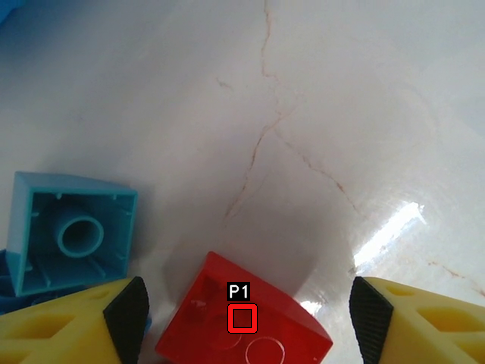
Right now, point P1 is 8mm from the gripper tips.
